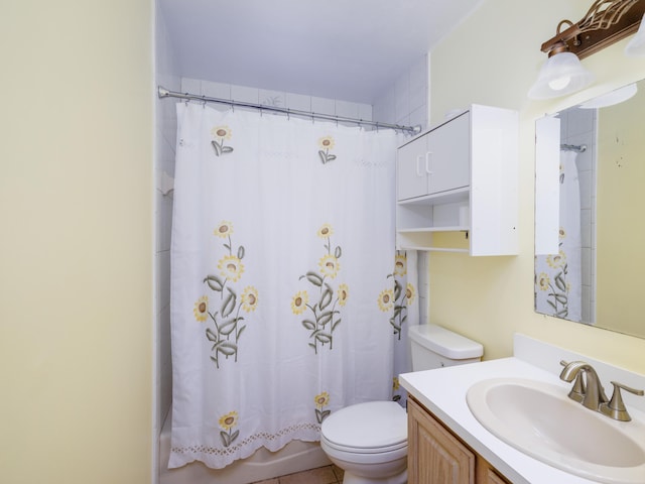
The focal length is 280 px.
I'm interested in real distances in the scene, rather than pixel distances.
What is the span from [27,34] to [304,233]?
1238mm

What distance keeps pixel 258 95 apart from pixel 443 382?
7.31 feet

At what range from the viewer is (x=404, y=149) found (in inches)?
63.4

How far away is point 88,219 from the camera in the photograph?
2.31ft

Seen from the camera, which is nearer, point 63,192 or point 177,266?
point 63,192

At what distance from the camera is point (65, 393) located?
59 centimetres

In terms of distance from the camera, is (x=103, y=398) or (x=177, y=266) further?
(x=177, y=266)

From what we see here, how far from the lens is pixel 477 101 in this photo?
1.44 meters

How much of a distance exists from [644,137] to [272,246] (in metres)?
1.45

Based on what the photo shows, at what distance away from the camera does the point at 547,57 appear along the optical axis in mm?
1103

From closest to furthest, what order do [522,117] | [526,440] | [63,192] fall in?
[63,192]
[526,440]
[522,117]

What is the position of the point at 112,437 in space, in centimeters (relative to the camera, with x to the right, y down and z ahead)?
(-62, 58, 85)

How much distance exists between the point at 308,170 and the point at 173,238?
0.79 m

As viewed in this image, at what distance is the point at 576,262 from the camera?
1024 mm

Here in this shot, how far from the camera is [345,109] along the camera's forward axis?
2443 mm

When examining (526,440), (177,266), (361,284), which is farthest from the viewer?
(361,284)

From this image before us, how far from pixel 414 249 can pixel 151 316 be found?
1400mm

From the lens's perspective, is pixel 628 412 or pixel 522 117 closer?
pixel 628 412

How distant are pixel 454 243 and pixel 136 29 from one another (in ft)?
5.66

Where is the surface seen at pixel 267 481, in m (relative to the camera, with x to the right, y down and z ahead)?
(-0.31, 1.33, 1.58)

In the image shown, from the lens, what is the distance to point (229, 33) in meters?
1.61

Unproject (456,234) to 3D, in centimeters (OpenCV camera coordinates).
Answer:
(73, -4, 155)

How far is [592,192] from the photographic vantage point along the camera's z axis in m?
0.98
